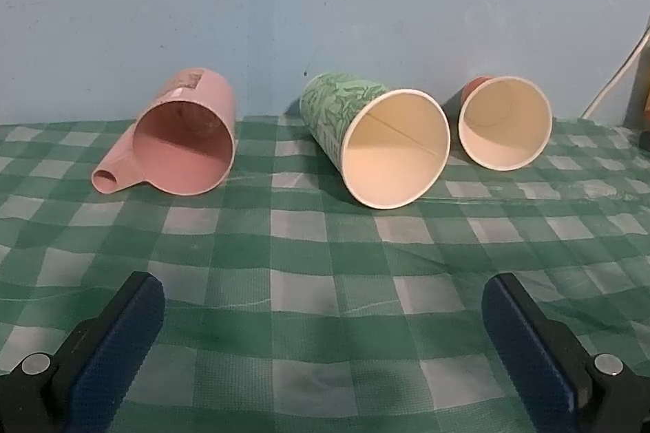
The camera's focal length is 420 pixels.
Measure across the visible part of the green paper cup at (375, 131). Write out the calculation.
Physical size ≈ 8.0 cm
Opposite edges: (331, 160), (430, 96)
Apparent size = sqrt((430 - 331)^2 + (160 - 96)^2) = 118 px
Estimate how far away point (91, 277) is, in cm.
20.5
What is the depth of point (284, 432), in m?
0.143
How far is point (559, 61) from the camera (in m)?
0.450
